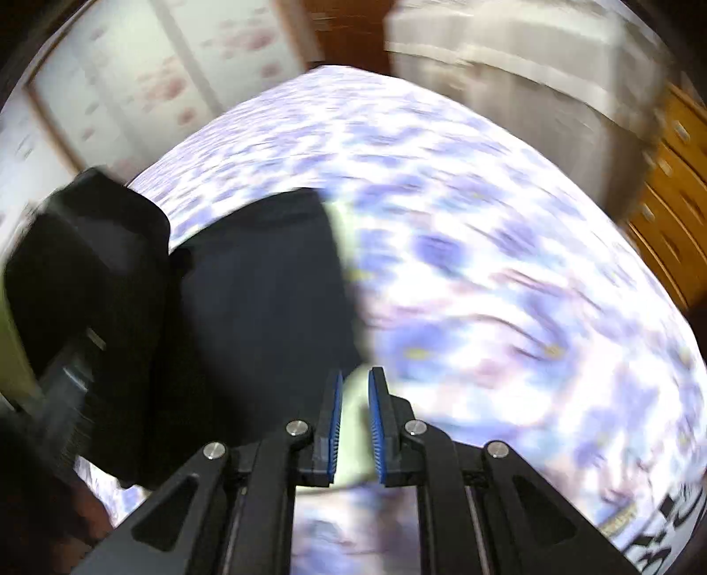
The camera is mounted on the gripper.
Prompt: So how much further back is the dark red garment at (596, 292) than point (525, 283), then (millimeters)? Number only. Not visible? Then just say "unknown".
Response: unknown

Prompt: Point to a blue floral sheet. Not visible? Then just say "unknown".
Response: (464, 247)

Prompt: does point (199, 348) sit further than 89 millimeters away from the lens
Response: yes

